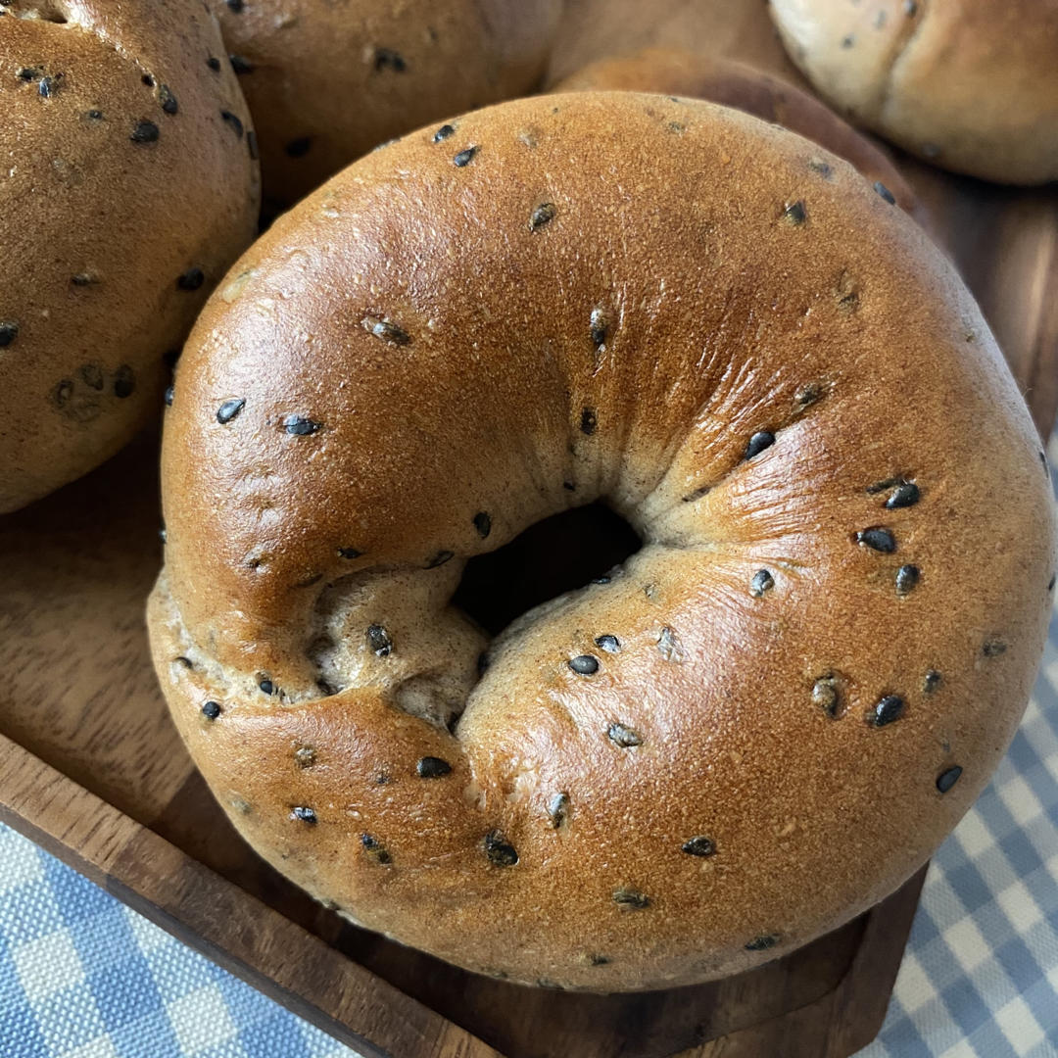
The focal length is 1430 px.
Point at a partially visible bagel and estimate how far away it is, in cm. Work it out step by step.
Location: (657, 670)
Endpoints: (168, 441), (1038, 645)
Span in pixels = √((1038 − 168)² + (645 − 441)²) = 894 px
True span ≈ 10.0 cm
Distance from the camera = focal length × true span / span in pixels = 1430 × 10.0 / 894 = 16.0 cm
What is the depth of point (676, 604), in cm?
16.1
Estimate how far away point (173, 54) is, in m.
0.171
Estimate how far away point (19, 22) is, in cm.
16.5
